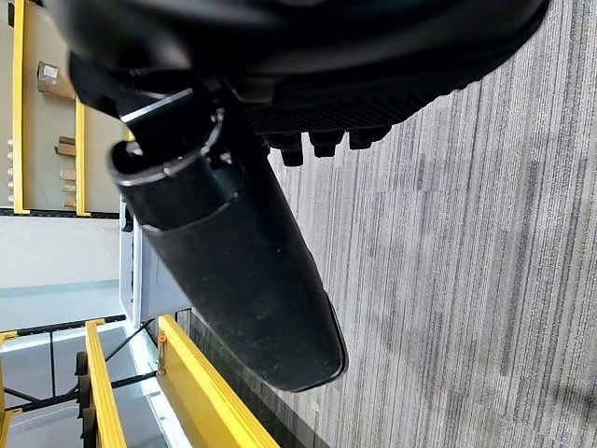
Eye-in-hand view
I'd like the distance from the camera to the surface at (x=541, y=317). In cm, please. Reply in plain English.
In this image, the depth of the surface at (x=541, y=317) is roughly 50.6 cm.
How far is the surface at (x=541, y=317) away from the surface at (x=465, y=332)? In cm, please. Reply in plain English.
A straight line from the surface at (x=541, y=317) to the surface at (x=465, y=332) would be 14.0 cm long.
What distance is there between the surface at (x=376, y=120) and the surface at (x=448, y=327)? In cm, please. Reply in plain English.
The 3D distance between the surface at (x=376, y=120) and the surface at (x=448, y=327) comes to 69.6 cm.
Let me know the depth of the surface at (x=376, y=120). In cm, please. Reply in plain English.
The surface at (x=376, y=120) is at a depth of 6.4 cm.
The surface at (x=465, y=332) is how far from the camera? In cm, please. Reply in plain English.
The surface at (x=465, y=332) is at a depth of 60.4 cm.
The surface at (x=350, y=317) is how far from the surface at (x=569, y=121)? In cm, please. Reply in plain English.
The distance separating the surface at (x=569, y=121) and the surface at (x=350, y=317) is roughly 66.7 cm.
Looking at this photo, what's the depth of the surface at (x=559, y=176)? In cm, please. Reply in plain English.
Seen from the camera, the surface at (x=559, y=176) lies at a depth of 49.0 cm.
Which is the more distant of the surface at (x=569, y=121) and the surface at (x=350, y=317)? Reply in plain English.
Depth comparison of the surface at (x=569, y=121) and the surface at (x=350, y=317): the farther is the surface at (x=350, y=317).
